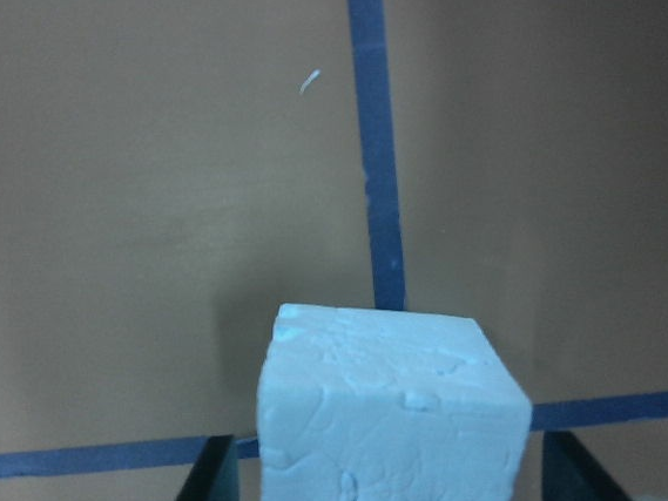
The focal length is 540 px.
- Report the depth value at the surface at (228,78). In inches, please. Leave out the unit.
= 6.3
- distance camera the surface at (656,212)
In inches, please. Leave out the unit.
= 6.6
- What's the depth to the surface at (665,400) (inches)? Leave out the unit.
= 7.1
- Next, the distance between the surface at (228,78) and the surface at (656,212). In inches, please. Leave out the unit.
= 5.4
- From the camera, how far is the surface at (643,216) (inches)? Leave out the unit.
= 6.6
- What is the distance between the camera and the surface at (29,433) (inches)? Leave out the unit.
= 7.3
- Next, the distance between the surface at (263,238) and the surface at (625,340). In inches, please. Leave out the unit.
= 4.8
